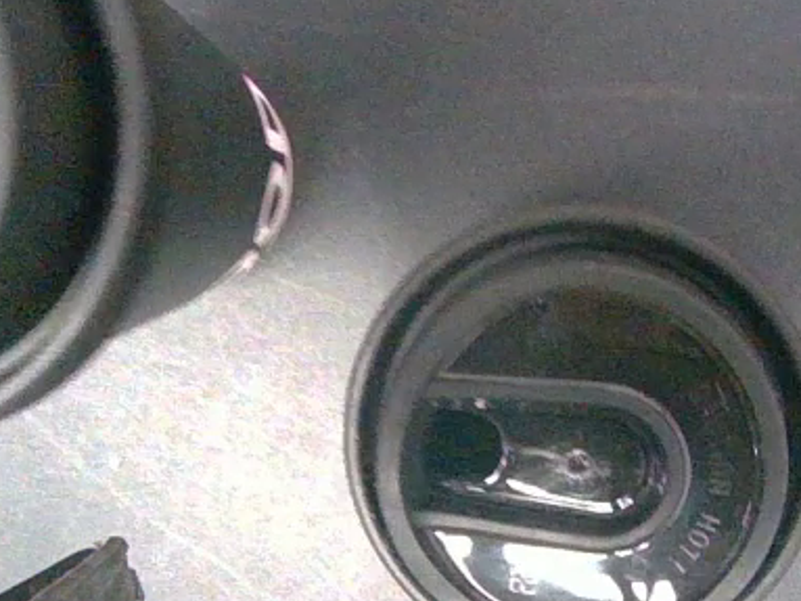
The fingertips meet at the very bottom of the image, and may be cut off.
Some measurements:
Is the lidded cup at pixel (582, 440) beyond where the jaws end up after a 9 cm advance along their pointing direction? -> No.
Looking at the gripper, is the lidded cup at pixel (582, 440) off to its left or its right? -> The answer is right.
